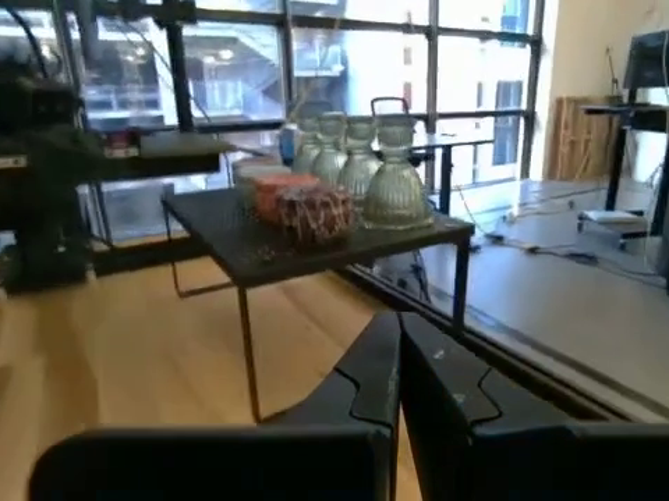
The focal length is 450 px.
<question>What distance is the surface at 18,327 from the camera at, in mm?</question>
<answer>547mm</answer>
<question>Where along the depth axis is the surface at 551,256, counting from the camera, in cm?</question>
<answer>301.6cm</answer>
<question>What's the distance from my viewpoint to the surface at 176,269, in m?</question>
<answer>0.714m</answer>
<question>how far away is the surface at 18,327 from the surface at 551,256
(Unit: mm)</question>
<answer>3083mm</answer>
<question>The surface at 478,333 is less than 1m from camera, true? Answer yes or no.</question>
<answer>yes</answer>
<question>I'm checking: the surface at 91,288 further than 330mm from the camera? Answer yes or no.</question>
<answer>yes</answer>
